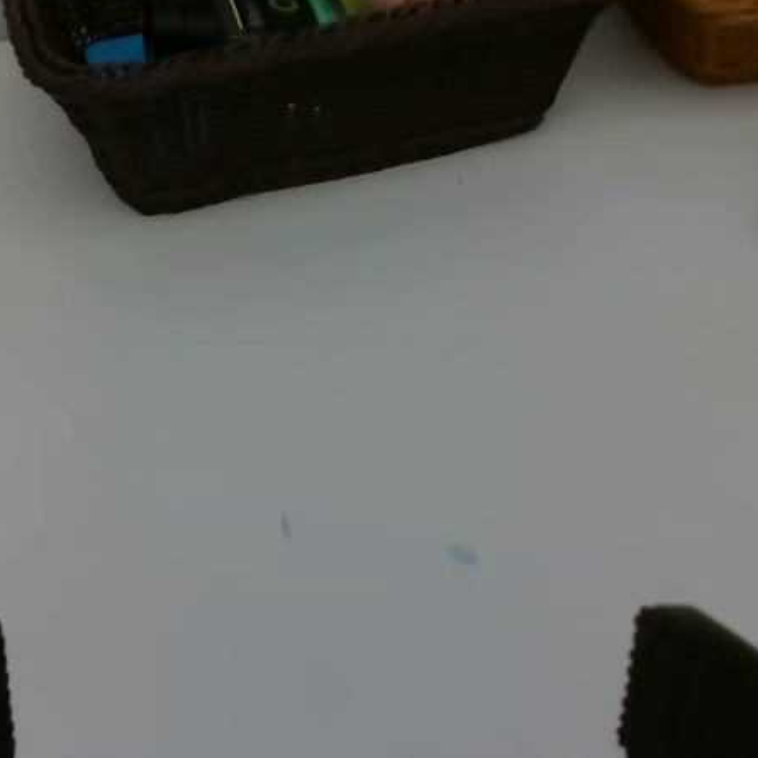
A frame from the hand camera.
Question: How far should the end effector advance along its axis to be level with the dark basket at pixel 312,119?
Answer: 15.5 in in the pointing direction.

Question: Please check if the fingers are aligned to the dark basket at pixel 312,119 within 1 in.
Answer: Yes.

